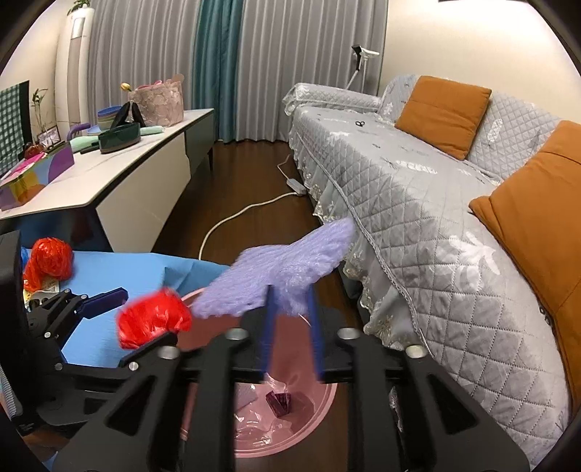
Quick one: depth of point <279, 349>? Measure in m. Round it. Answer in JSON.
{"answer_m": 0.38}
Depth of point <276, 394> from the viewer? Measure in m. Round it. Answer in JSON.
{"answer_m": 0.36}
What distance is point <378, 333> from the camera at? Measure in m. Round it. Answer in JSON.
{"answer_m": 0.40}
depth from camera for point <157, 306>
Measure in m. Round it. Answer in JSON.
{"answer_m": 0.15}
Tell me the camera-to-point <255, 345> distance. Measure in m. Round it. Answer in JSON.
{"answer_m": 0.08}
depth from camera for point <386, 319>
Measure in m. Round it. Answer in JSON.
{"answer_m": 0.38}
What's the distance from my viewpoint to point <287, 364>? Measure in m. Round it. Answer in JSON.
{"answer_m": 0.38}
